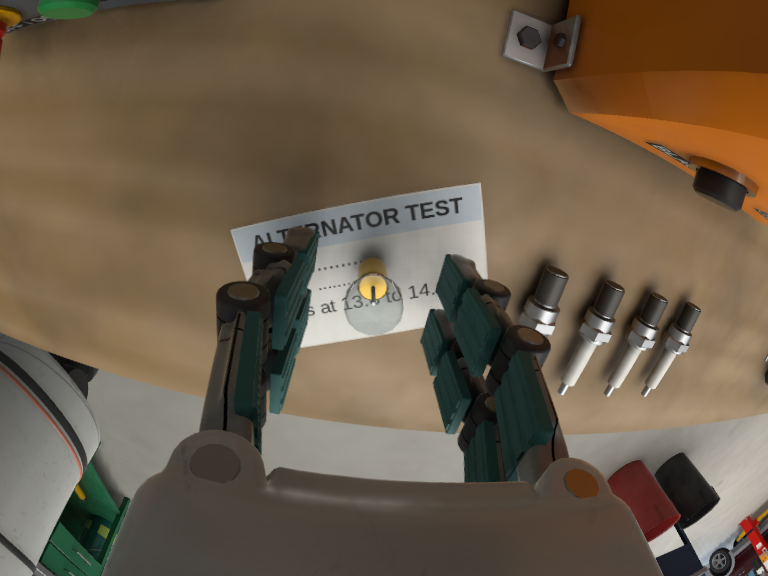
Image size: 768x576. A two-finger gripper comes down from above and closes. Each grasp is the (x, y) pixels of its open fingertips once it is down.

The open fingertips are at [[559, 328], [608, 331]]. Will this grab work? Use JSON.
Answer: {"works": true}

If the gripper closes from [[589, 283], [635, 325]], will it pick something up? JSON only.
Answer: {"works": false, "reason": "blocked"}

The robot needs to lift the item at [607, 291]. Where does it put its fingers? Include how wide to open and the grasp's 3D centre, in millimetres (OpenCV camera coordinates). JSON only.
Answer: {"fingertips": [[541, 341], [612, 343]], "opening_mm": 60, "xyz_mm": [126, 35, 210]}

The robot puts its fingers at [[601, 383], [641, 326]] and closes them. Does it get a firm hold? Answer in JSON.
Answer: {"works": false, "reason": "too_narrow"}

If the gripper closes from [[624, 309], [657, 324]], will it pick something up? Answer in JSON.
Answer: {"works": true}

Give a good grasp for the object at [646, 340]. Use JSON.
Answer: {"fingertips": [[597, 351], [642, 359]]}

